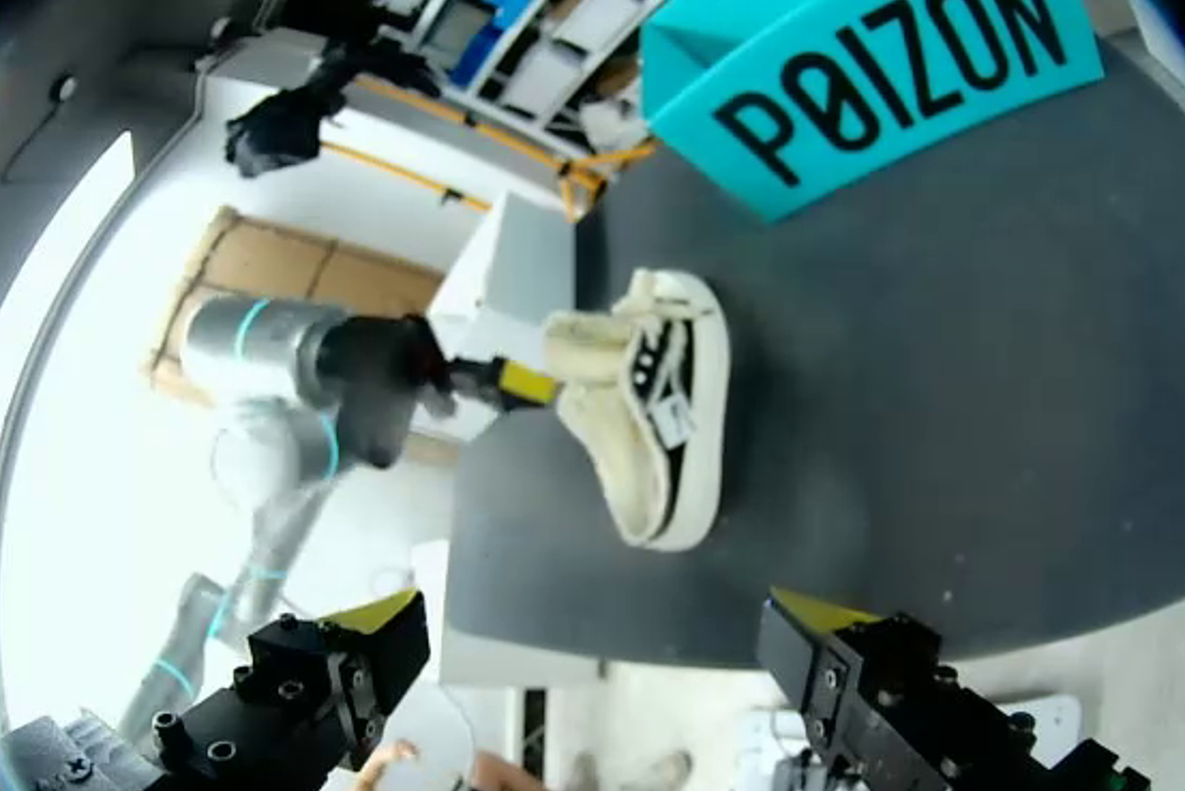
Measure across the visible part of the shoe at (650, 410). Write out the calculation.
True size ≈ 13.6 cm
Endpoints: (558, 410), (723, 410)
Size in the image = 723 - 558 = 165 px
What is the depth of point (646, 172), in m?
0.590
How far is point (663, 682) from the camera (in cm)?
124.4
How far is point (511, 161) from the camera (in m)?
2.068
